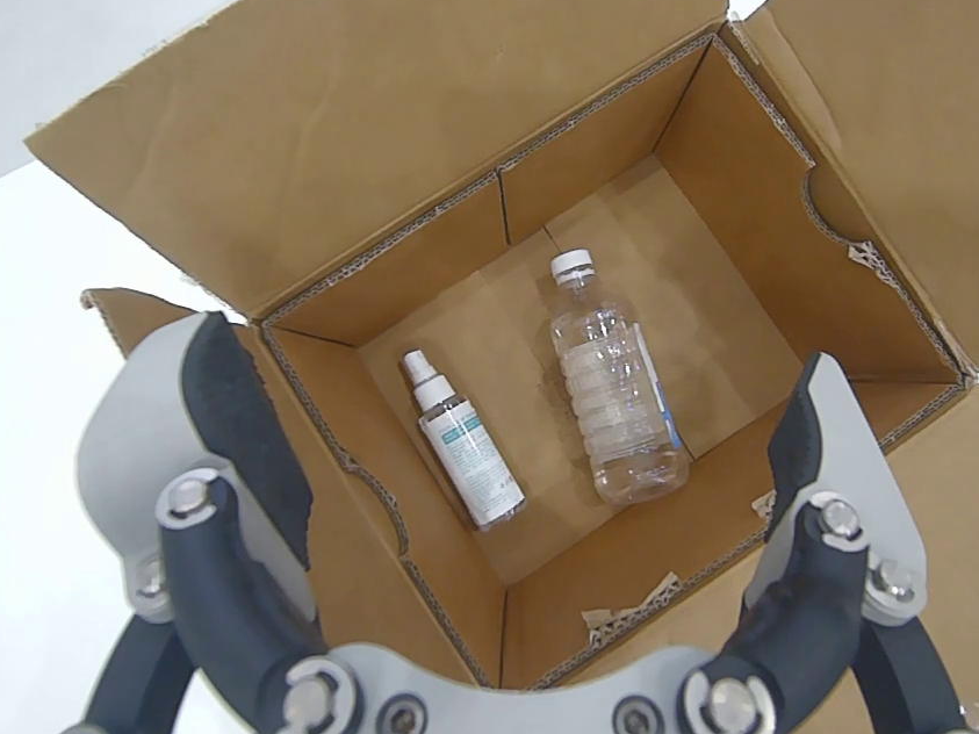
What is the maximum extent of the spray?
About 13.9 cm
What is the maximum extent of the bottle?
About 18.2 cm
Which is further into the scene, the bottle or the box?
The bottle
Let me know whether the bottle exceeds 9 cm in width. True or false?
False
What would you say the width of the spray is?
About 3.9 cm
